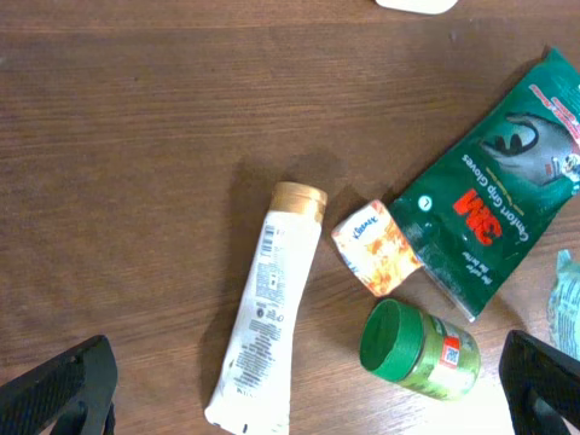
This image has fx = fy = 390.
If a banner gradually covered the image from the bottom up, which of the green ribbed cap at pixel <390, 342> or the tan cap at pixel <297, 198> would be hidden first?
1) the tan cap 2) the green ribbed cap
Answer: 2
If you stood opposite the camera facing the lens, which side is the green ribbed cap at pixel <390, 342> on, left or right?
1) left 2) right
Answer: 1
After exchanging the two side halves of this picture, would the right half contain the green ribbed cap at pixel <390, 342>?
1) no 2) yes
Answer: 1
